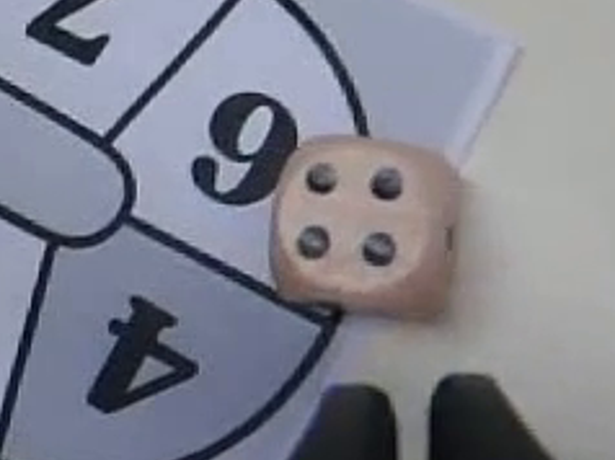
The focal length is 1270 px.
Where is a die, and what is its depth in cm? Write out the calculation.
Location: (365, 231)
Opposite edges: (273, 215), (455, 237)
Size in the image = √((455 − 273)² + (237 − 215)²) = 183 px
True size ≈ 3.1 cm
Distance from the camera = focal length × true size ÷ size in the image = 1270 × 3.1 ÷ 183 = 21.5 cm
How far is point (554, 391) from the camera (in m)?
0.232
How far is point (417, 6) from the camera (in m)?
0.250
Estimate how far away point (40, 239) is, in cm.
25.5
